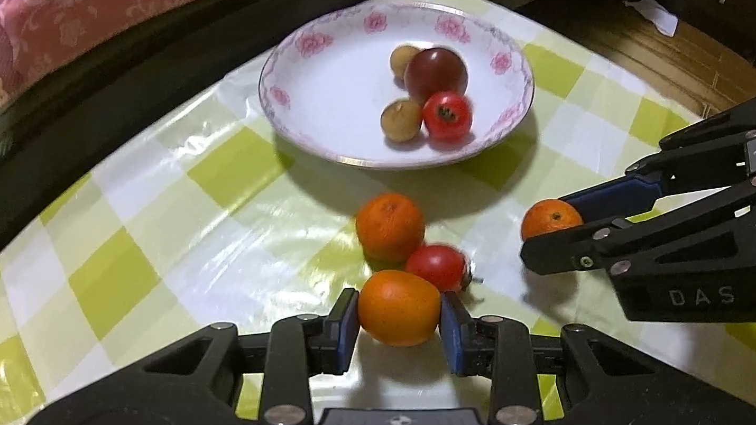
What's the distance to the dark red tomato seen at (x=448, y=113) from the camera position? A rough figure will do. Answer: approx. 22 centimeters
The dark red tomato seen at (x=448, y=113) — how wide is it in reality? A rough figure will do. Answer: approx. 3 centimeters
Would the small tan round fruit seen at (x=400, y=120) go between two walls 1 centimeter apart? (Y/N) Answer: N
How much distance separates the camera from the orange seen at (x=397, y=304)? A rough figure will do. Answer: approx. 14 centimeters
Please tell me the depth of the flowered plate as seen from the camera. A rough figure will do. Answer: approx. 27 centimeters
